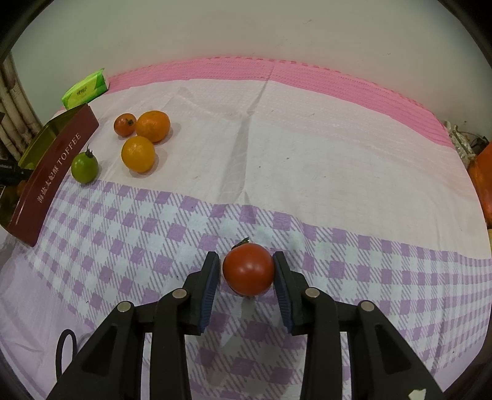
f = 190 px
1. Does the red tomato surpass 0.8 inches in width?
Yes.
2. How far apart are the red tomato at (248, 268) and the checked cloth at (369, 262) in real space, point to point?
3.9 inches.
